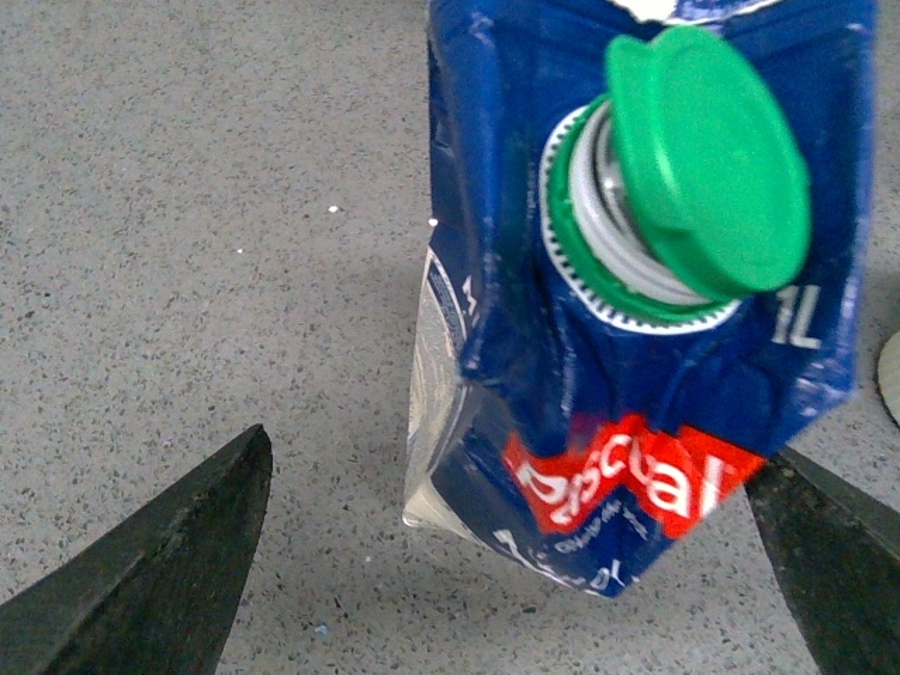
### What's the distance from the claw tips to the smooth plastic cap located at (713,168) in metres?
Something like 0.060 m.

